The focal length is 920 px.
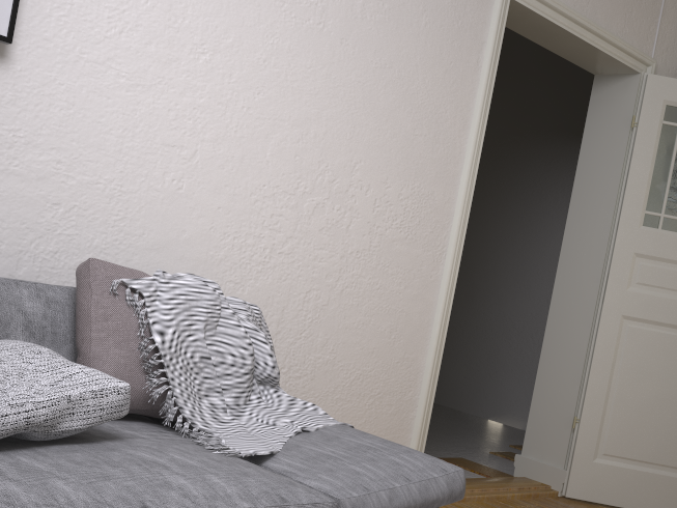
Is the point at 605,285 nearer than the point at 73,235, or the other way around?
the point at 73,235

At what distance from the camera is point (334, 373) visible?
11.4 ft

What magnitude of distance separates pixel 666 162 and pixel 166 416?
3219 millimetres

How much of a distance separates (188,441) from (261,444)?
0.18 m

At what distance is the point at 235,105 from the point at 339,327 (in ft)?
3.05

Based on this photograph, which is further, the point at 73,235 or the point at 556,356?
the point at 556,356

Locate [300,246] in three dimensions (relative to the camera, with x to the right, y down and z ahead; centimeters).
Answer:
(-14, -3, 329)

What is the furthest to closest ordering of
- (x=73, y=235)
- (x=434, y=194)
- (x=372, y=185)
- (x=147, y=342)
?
(x=434, y=194) > (x=372, y=185) > (x=73, y=235) > (x=147, y=342)

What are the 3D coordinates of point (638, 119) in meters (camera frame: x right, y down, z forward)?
(1.50, -0.67, 4.59)

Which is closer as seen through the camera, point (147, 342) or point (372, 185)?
point (147, 342)

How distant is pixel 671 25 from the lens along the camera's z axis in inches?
188

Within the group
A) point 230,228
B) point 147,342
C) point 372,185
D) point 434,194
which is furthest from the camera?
point 434,194

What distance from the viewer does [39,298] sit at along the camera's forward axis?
7.68ft

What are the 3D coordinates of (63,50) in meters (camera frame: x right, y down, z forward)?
(-0.77, -0.57, 2.64)

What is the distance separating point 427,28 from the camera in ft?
11.8

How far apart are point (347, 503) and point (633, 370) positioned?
297 cm

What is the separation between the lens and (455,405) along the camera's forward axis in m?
7.48

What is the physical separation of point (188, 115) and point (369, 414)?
1404 millimetres

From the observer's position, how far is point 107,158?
2.76 meters

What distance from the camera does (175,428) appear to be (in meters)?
2.22

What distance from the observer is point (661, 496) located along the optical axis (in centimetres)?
451

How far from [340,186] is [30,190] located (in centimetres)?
116

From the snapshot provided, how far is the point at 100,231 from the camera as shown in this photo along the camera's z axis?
2770mm
